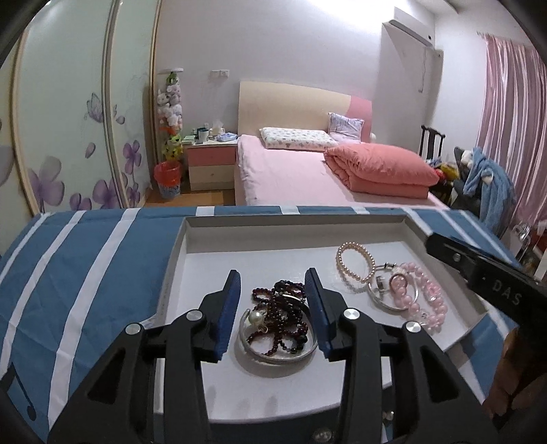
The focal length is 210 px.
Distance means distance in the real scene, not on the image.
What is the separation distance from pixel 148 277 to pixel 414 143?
3256 millimetres

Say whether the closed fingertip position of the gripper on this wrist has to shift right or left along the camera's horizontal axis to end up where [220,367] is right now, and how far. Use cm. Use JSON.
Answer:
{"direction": "left", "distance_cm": 3.9}

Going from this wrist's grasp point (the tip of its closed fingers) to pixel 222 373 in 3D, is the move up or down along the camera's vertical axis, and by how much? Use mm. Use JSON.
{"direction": "down", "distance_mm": 79}

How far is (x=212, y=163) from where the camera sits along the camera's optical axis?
175.3 cm

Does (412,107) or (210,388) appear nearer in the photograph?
(210,388)

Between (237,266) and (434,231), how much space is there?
36.2 centimetres

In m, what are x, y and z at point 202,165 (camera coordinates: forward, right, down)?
(1.751, -0.617, -0.495)

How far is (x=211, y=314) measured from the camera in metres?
0.07

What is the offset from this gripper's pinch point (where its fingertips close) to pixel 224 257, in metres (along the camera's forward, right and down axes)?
(0.099, -0.054, 0.005)

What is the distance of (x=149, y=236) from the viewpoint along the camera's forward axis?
246mm

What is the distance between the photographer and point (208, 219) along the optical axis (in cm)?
23.8

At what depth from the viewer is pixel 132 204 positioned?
1.41 m

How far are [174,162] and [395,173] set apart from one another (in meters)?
1.77

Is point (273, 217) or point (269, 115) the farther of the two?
point (269, 115)

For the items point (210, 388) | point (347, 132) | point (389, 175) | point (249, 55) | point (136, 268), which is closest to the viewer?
point (210, 388)

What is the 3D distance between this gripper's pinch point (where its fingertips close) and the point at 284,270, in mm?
94

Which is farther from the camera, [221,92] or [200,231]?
[221,92]

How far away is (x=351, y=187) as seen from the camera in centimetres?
113.9

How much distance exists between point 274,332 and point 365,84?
2573mm

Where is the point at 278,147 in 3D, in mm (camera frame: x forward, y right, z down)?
(1634, 46, -604)

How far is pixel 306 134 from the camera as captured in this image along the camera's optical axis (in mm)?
1791

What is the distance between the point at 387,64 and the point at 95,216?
2.89 metres

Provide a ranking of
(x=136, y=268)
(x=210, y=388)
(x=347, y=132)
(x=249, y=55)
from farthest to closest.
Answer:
(x=347, y=132)
(x=249, y=55)
(x=136, y=268)
(x=210, y=388)

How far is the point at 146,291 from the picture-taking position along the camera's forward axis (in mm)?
177

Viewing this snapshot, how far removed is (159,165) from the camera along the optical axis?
5.433 feet

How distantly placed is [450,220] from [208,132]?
1854 mm

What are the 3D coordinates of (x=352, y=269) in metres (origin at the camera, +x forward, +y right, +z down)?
(0.228, 0.093, 0.056)
